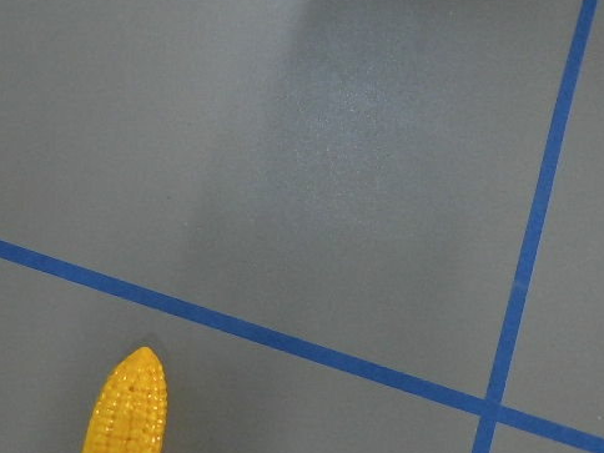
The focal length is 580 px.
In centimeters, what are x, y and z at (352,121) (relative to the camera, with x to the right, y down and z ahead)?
(3.3, -6.8, 37.6)

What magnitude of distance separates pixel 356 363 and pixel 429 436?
2.34 inches

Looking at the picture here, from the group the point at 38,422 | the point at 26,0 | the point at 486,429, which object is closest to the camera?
the point at 38,422

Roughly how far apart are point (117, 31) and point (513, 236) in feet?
0.94

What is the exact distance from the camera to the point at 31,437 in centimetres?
31.7

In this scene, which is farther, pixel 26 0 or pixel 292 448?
pixel 26 0

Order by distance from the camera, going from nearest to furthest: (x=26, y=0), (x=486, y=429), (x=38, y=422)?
(x=38, y=422), (x=486, y=429), (x=26, y=0)

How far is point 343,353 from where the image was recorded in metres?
0.34

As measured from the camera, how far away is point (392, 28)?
1.290 feet

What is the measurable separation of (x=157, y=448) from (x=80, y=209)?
0.15 m

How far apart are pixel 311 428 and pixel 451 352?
0.314 feet

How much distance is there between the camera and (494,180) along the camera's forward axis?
1.235 ft

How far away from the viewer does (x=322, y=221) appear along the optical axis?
360 mm

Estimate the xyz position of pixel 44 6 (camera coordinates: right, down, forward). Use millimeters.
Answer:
(-169, -144, 373)

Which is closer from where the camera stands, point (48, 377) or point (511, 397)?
point (48, 377)

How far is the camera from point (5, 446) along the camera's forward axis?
31.5cm

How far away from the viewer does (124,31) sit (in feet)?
1.23

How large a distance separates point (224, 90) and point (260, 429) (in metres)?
0.21

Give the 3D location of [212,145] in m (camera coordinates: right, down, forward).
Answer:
(-0.057, -0.051, 0.364)

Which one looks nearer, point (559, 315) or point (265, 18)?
point (559, 315)

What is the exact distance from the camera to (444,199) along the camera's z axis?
1.216 feet

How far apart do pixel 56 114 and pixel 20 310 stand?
0.12 metres

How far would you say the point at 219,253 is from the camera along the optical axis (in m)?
0.35
